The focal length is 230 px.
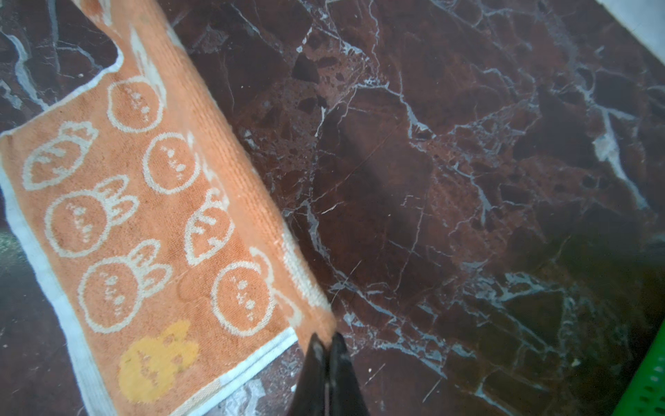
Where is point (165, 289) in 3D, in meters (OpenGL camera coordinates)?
(-0.118, -0.056, -0.175)

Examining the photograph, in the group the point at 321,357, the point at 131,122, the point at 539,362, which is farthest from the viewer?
the point at 131,122

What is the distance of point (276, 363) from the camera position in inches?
6.74

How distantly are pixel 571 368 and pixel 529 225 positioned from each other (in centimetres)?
10.0

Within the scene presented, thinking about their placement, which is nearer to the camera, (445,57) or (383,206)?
(383,206)

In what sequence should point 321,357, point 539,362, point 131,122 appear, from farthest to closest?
1. point 131,122
2. point 539,362
3. point 321,357

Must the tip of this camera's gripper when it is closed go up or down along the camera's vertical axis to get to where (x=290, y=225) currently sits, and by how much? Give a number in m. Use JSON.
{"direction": "up", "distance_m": 0.038}

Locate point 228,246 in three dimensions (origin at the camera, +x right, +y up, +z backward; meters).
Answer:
(-0.073, -0.027, -0.180)

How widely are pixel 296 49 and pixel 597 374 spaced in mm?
339

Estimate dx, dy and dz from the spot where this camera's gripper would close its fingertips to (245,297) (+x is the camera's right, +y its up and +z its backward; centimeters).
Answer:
(-5.7, -1.1, -8.1)

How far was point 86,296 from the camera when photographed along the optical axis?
0.574 ft

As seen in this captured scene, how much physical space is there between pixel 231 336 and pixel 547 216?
26.3 centimetres

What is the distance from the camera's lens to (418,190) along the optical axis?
194 mm

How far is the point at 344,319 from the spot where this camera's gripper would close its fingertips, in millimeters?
87

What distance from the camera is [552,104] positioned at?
0.678 feet

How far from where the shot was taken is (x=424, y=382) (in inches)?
6.67

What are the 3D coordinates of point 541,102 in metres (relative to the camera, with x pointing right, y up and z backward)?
(0.193, 0.089, -0.207)

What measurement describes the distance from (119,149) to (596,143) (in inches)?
15.83

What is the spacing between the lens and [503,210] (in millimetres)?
191

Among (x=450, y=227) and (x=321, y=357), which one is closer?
(x=321, y=357)

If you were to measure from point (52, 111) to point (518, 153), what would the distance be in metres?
0.399

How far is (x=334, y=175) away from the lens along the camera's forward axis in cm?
19.6

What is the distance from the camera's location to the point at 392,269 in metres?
0.183

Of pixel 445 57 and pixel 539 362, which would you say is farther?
pixel 445 57

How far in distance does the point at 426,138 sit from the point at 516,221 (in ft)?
0.311

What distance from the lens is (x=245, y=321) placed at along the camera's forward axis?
0.173 metres

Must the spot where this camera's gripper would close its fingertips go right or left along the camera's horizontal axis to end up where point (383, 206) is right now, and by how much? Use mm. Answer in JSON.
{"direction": "right", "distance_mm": 50}
